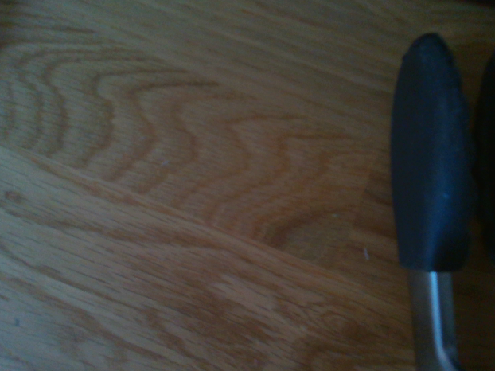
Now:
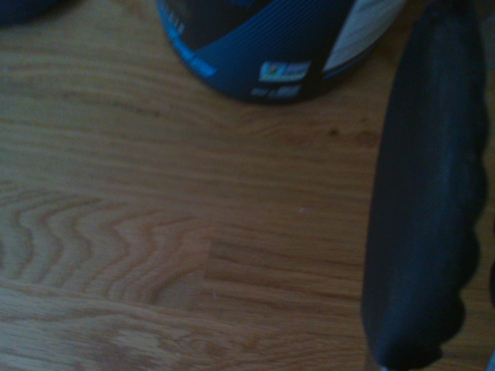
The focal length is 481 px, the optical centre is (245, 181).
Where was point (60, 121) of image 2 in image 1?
out of view
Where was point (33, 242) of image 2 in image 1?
[111, 124]
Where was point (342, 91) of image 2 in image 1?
out of view
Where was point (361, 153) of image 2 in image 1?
out of view
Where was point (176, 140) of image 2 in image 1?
[340, 20]
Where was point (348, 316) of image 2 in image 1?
out of view
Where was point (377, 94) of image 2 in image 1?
out of view
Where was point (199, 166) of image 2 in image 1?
[365, 66]
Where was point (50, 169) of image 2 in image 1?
[153, 24]
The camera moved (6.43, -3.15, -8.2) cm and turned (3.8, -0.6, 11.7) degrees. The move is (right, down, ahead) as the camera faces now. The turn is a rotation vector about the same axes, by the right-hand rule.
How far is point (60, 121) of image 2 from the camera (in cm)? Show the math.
Same point in image 1: out of view, so can't triangulate
Depth ≈ 26.8 cm
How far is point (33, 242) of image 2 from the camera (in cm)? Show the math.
Same point in image 1: (111, 124)
Lens distortion: small
With the camera's turn undone = (111, 124) rotated by (-3.8, 0.6, -11.7) degrees = (111, 184)
Disparity in x = 111 − 33 = 78 px
Pixels from centre = 111 − 245 = -134 px
Depth = (focal length × move right − pixels from centre × move ahead) / disparity = (481 × 6.43 − (-134) × (-8.2)) / 78 = (3092.83 − 1098.8) / 78 = 1994.03 / 78 = 25.6 cm
